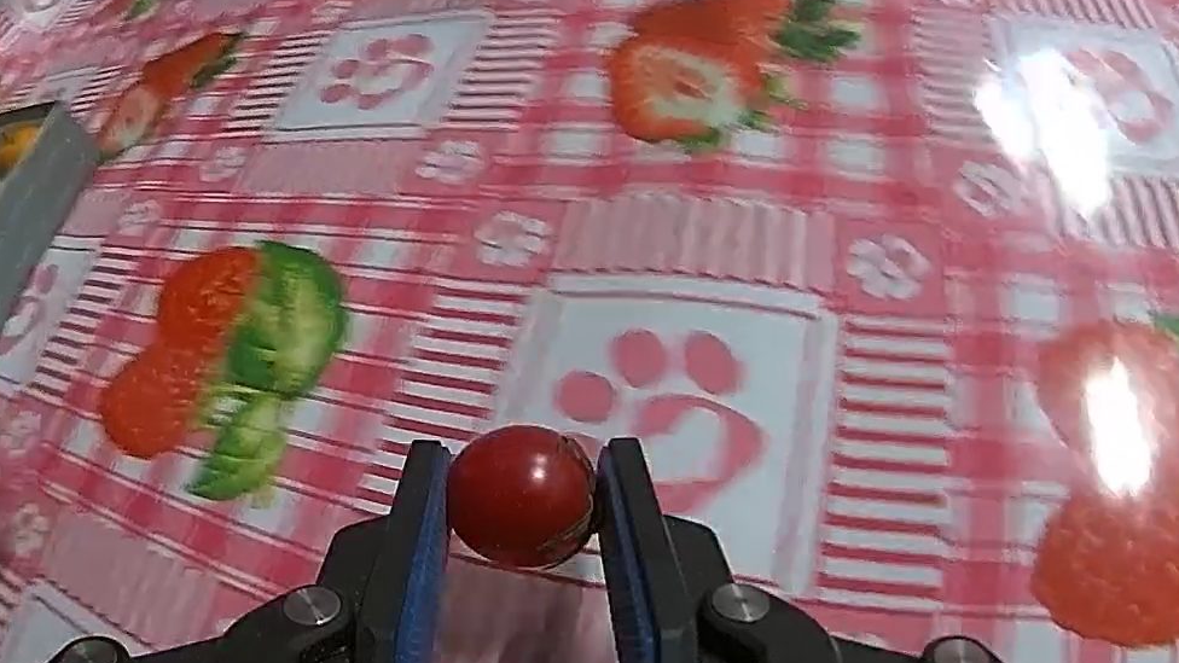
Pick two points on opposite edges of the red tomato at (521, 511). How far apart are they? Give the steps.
Real size ~ 2.3 cm
Endpoints: (521, 425), (521, 570)
Apparent size = 570 - 425 = 145 px
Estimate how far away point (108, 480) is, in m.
0.19
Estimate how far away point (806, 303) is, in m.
0.16
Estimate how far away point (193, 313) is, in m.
0.22
